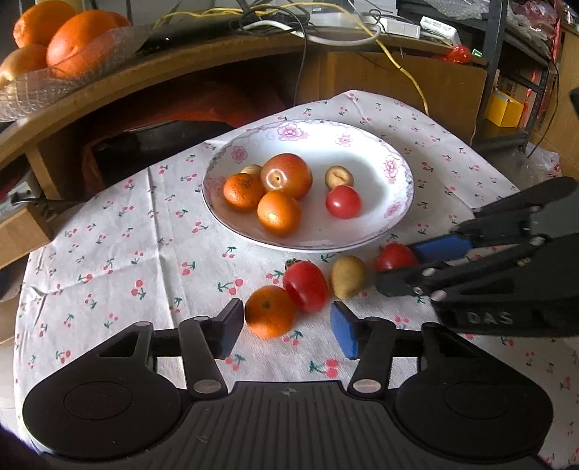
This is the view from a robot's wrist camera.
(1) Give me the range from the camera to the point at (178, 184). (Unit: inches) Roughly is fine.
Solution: 11 inches
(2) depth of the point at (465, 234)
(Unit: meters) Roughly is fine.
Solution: 0.15 meters
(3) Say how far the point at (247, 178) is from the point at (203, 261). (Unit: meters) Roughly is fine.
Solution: 0.07 meters
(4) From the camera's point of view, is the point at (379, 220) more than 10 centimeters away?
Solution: yes
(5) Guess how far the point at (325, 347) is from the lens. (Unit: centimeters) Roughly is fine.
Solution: 16 centimeters
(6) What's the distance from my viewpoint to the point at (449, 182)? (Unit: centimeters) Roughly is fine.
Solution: 26 centimeters
